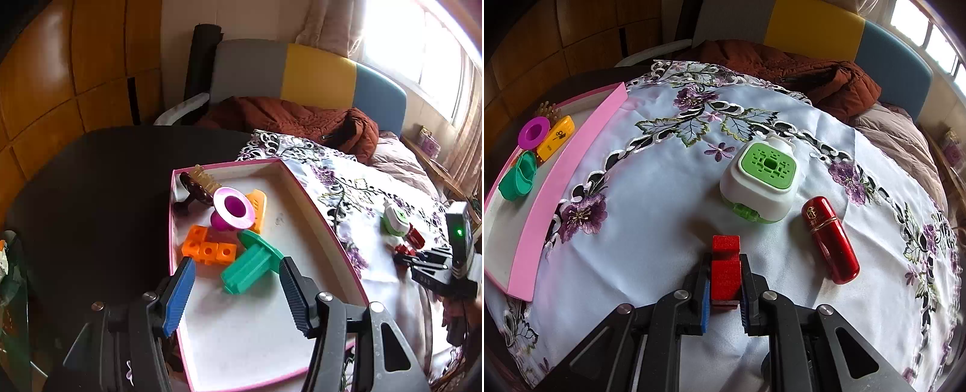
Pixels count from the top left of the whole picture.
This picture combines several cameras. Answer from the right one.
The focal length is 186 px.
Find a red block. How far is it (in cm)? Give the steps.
Pixel: (725, 265)
Edge pixels: (710, 271), (741, 272)
Apparent size = √((741 - 710)² + (272 - 271)²) = 31 px
Actual size ≈ 1.7 cm
Distance from the camera = focal length × actual size / apparent size = 186 × 1.7 / 31 = 10.2 cm
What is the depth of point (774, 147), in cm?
12.9
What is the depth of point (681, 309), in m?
0.073
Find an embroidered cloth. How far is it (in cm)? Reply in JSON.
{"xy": [650, 196], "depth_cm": 14.3}
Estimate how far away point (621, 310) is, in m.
0.064
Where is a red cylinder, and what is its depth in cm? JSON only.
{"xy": [830, 238], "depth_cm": 12.3}
